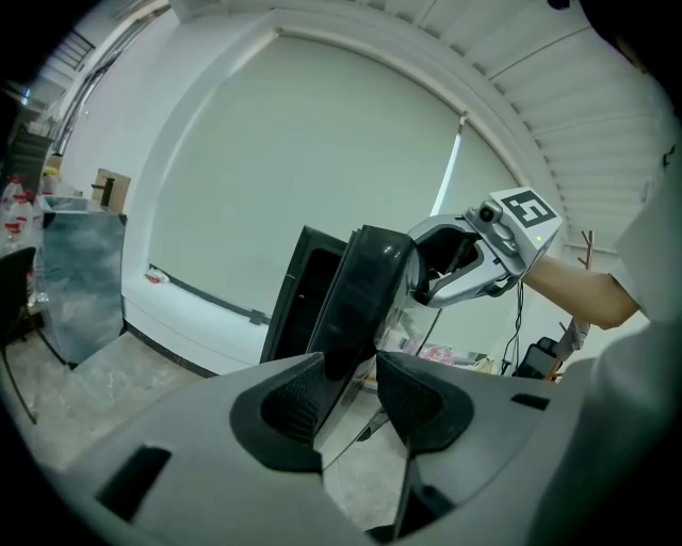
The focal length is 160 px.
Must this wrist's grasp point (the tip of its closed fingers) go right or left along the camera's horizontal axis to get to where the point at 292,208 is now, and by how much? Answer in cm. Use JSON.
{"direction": "left", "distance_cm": 30.6}

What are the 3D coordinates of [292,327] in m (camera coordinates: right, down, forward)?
(-0.138, 0.143, 0.390)

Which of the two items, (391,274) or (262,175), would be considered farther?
(262,175)

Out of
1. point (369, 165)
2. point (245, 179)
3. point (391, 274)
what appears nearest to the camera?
point (391, 274)

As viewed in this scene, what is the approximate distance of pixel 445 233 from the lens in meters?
0.180

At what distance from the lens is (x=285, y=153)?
0.752m

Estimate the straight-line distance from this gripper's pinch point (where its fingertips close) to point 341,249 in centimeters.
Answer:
26.0

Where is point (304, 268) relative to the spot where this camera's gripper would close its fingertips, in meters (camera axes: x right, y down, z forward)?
(-0.097, -0.062, 0.226)

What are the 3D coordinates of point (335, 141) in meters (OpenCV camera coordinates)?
(-0.065, -0.762, 0.786)

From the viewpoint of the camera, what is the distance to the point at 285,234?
33.93 inches

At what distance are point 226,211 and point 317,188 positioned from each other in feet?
1.764

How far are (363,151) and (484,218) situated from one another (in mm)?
942

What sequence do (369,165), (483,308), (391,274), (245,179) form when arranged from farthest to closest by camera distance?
(483,308), (369,165), (245,179), (391,274)

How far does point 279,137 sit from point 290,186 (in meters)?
0.315

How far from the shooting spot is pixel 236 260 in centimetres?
83.9

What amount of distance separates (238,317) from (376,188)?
47.08 inches

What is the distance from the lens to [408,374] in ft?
0.225

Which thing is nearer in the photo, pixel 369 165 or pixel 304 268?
pixel 304 268

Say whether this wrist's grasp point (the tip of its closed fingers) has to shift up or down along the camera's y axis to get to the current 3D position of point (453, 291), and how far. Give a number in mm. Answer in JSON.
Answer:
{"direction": "up", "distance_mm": 35}

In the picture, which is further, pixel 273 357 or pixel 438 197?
pixel 438 197

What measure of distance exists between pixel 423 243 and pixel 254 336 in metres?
1.052

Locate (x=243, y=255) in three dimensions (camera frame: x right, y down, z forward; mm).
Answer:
(-596, -98, 841)

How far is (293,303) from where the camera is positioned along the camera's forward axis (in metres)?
0.353

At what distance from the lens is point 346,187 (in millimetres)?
861

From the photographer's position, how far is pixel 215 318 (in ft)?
2.710

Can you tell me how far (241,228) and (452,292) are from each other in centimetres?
100.0

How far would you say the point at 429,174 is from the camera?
0.932 meters
